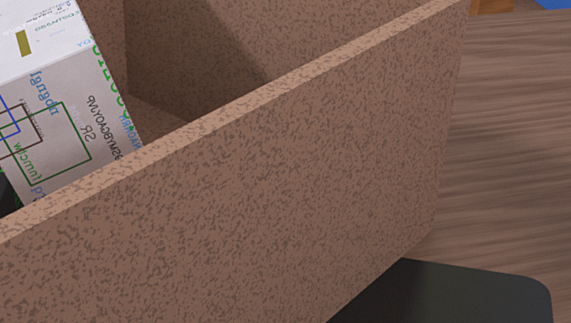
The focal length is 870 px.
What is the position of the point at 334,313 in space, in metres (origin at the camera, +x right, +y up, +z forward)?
(0.029, -0.090, 0.511)

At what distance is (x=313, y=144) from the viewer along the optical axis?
0.418 m

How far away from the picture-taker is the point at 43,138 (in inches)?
16.22

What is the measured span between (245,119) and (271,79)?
0.824 feet

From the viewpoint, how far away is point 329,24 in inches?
22.05

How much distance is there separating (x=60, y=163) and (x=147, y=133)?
0.830 feet

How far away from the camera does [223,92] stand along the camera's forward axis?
2.135 ft

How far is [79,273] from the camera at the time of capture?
12.54 inches

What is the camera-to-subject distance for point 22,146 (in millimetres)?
410

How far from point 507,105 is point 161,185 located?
1.584 feet

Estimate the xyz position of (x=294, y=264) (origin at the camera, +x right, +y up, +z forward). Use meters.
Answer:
(0.005, -0.054, 0.449)

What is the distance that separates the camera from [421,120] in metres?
0.507

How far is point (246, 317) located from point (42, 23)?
178mm

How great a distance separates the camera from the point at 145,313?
14.20 inches

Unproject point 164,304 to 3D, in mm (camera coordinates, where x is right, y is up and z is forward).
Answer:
(-51, -61, 369)

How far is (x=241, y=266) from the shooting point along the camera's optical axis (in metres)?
0.407
